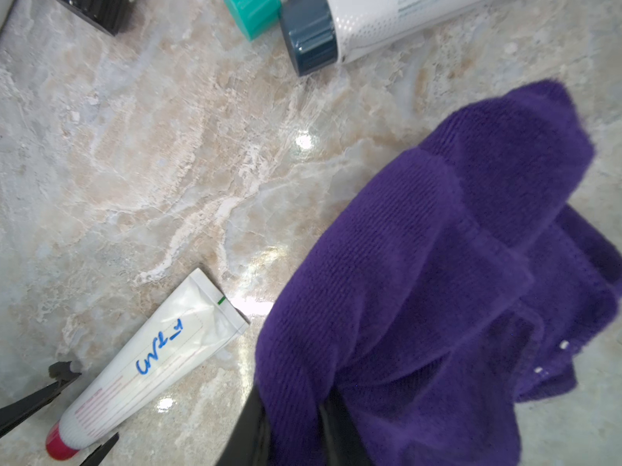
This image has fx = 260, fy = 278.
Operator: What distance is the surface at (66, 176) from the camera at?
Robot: 16.4 centimetres
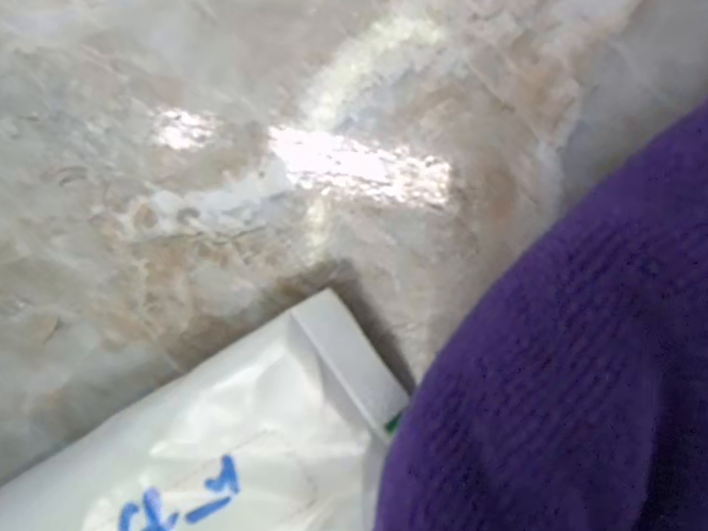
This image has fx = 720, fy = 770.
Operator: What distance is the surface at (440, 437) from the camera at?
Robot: 7.5 centimetres
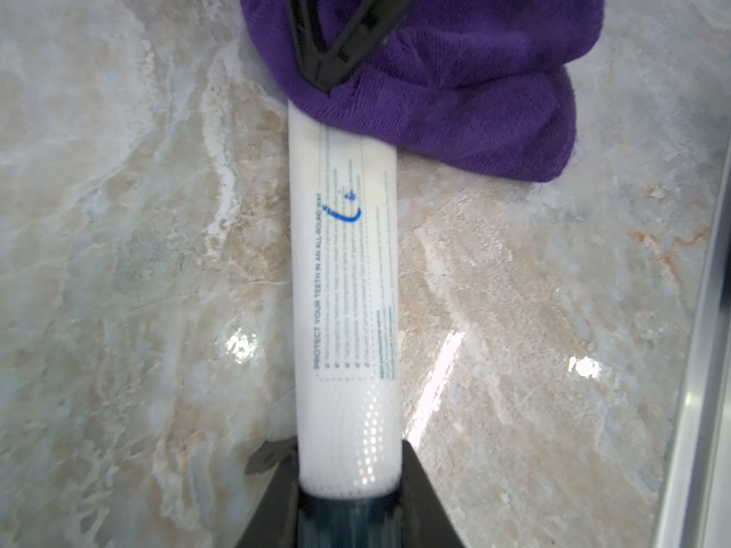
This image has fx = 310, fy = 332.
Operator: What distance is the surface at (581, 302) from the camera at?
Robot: 14.1 centimetres
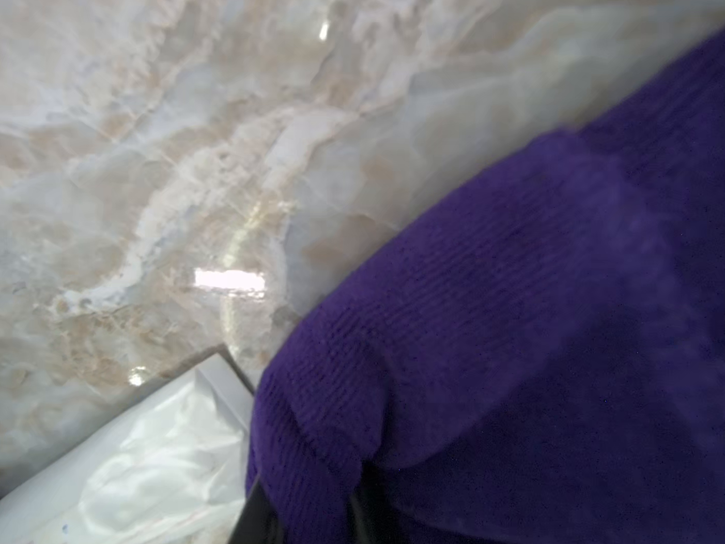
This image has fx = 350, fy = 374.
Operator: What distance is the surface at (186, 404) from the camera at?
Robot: 10.3 centimetres
